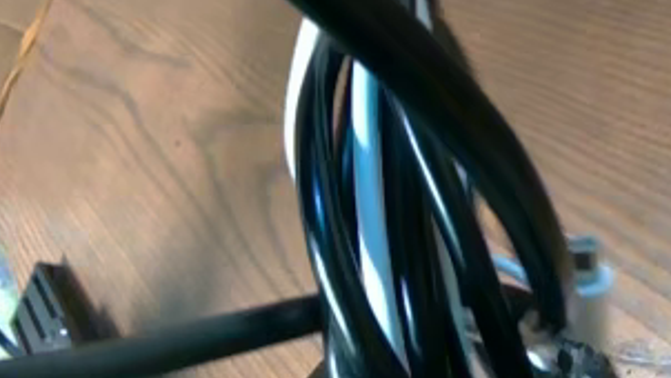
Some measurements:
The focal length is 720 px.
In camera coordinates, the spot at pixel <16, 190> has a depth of 806 mm.
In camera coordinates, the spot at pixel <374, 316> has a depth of 90 mm.
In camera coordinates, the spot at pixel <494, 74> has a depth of 321 mm.
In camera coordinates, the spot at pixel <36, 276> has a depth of 642 mm.
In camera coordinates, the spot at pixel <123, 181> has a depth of 604 mm.
